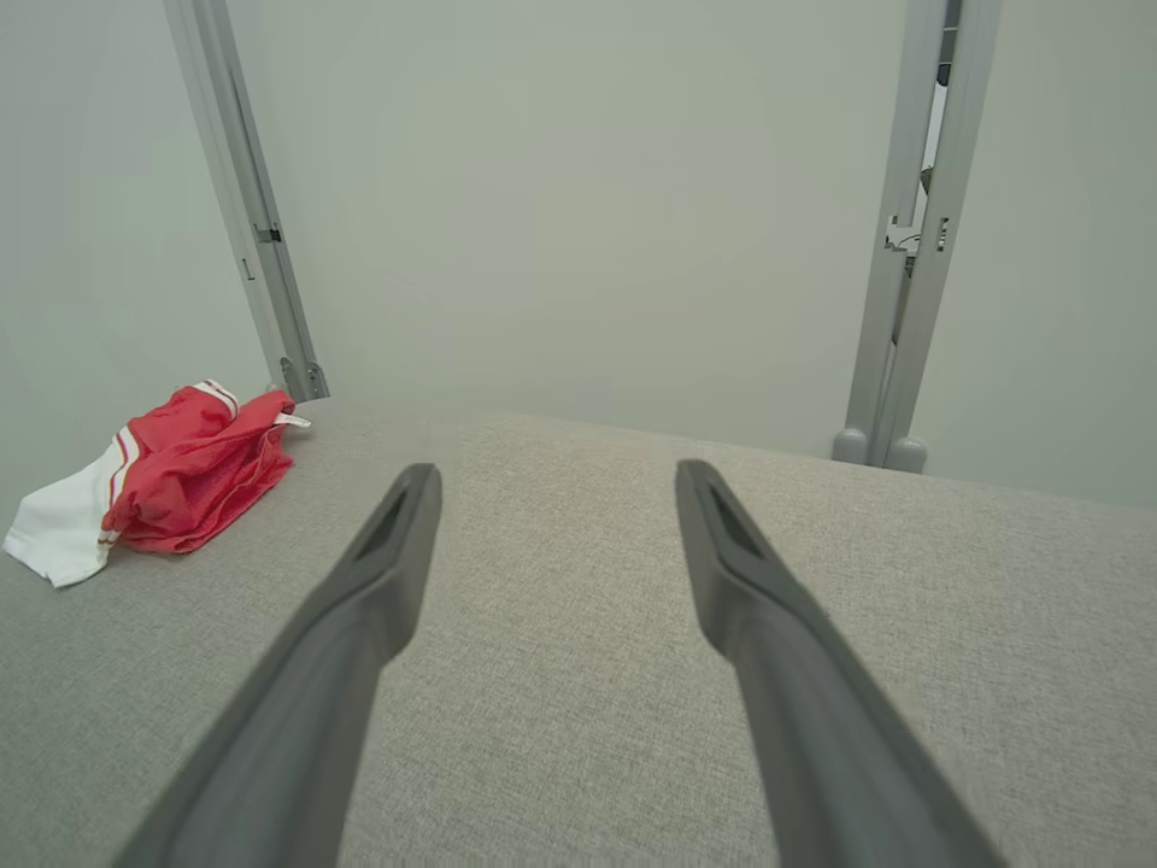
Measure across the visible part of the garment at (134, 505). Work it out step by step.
Real size ≈ 23.7 cm
Edge pixels: (40, 574), (286, 396)
Size in pixels = sqrt((286 - 40)^2 + (574 - 396)^2) = 304 px
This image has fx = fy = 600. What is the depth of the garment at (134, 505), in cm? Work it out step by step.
Distance = focal length * real size / size in pixels = 600 * 23.7 / 304 = 46.8 cm
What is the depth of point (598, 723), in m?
0.263
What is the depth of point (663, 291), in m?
0.810
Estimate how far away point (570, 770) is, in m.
0.247
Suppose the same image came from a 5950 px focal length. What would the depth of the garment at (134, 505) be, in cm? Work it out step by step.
Distance = focal length * real size / size in pixels = 5950 * 23.7 / 304 = 463.9 cm
